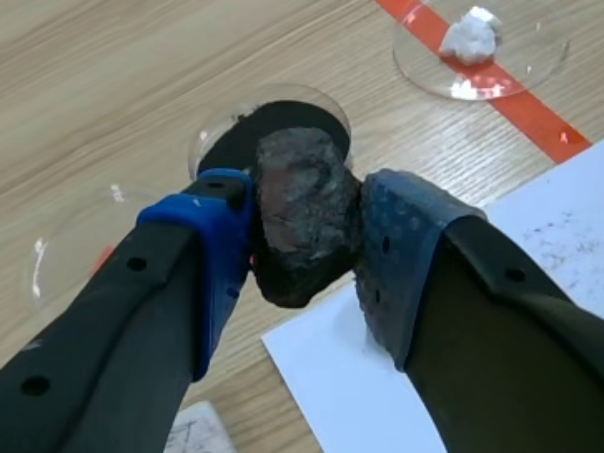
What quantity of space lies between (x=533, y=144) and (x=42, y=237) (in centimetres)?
26.3

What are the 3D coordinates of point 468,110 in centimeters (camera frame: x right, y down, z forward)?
(8.6, -6.1, 35.1)

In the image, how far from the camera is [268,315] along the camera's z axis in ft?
1.003

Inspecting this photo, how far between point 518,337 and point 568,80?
290 millimetres

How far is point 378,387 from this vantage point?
11.00 inches

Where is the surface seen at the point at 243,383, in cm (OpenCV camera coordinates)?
(-2.6, 6.9, 29.0)

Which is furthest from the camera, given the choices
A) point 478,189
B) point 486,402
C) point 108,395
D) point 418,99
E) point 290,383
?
point 418,99

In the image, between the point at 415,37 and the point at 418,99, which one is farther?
the point at 415,37

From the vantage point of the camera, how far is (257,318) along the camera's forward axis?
0.305 metres

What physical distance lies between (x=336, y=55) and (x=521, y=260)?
0.991 ft

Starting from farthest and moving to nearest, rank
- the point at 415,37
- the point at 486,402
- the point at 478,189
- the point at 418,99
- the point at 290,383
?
the point at 415,37, the point at 418,99, the point at 478,189, the point at 290,383, the point at 486,402

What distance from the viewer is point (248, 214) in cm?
14.0

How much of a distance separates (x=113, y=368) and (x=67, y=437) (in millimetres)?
14

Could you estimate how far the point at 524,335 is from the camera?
0.095 meters

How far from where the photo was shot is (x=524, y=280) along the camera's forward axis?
0.104m

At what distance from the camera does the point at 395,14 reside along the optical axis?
400mm

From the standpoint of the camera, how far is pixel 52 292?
0.333m

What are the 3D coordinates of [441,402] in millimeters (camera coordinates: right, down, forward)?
(25, 31, 122)

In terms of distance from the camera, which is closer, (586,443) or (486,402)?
(586,443)

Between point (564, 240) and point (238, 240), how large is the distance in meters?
0.209

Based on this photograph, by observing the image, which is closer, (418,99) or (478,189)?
(478,189)

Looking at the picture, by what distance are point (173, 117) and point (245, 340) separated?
154 millimetres

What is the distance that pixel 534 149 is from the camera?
0.331 metres
